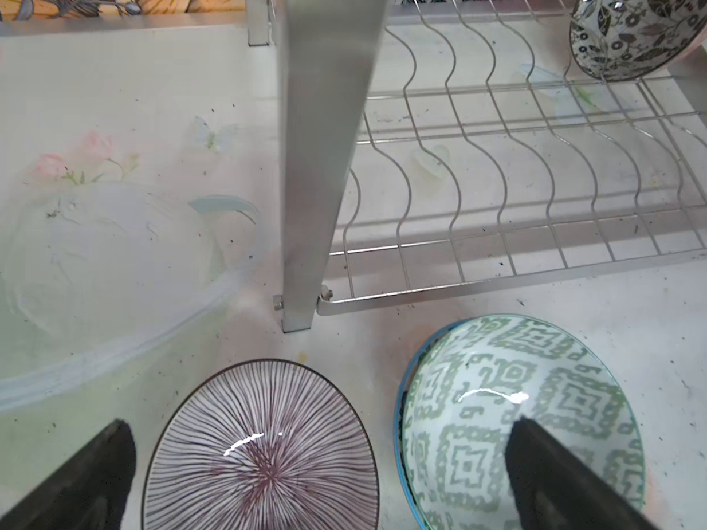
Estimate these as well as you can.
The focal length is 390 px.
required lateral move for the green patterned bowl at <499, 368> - right
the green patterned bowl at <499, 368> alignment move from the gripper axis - 11 centimeters right and 10 centimeters down
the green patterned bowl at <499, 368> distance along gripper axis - 12 centimeters
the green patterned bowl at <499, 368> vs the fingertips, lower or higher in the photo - higher
